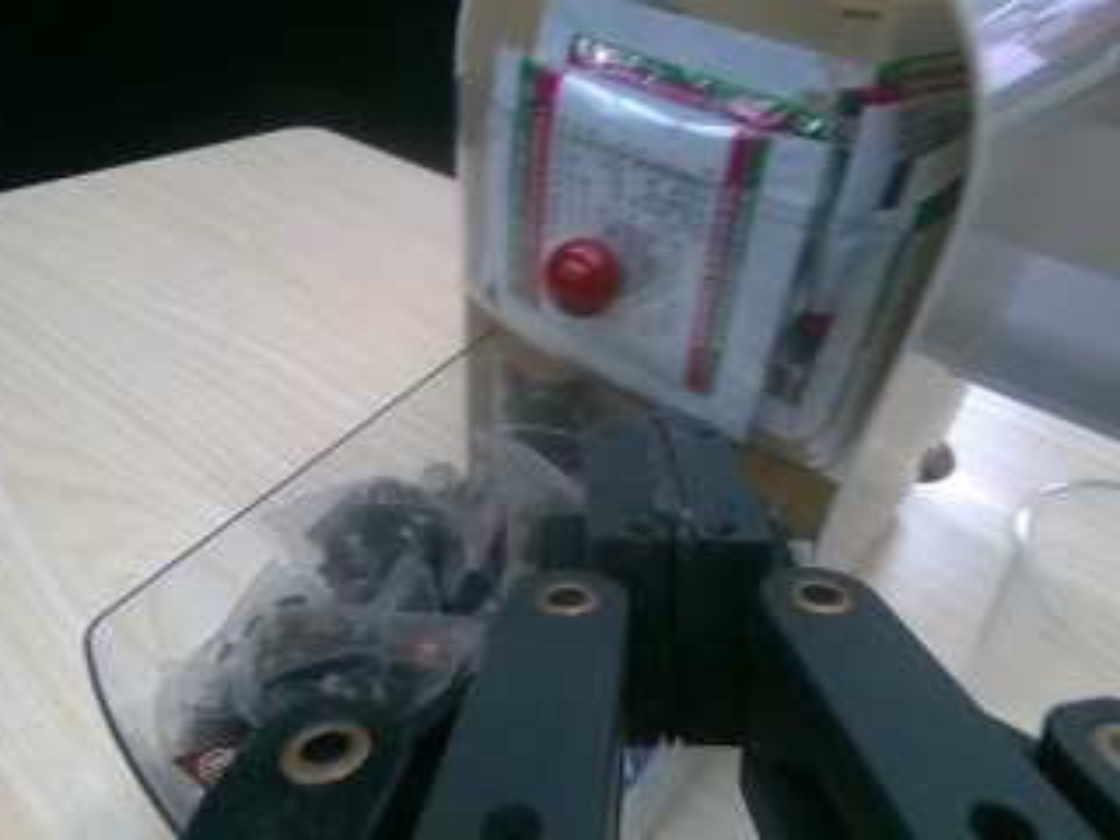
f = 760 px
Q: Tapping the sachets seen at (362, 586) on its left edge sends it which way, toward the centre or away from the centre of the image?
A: toward the centre
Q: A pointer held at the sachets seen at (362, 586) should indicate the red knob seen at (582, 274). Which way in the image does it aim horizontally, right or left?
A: right
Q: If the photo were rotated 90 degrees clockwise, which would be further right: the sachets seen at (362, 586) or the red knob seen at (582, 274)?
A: the red knob
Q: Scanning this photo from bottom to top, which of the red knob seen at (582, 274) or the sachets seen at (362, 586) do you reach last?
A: the red knob
